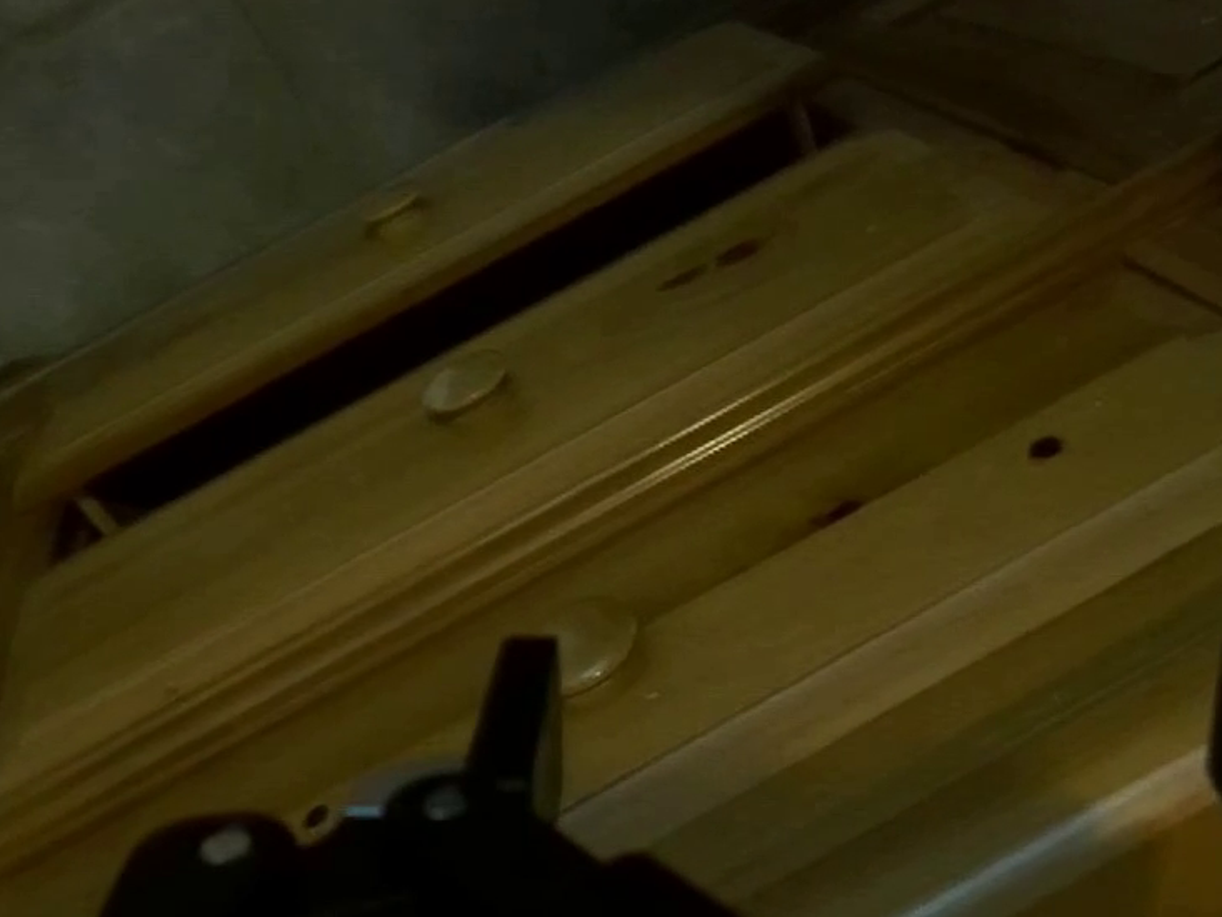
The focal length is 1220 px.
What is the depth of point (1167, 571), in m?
0.357
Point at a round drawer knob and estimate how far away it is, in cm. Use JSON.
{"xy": [599, 627], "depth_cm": 42.2}
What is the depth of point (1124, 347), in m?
0.455
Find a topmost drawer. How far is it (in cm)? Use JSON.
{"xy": [555, 160], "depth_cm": 75.1}
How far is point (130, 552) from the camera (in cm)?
62.4
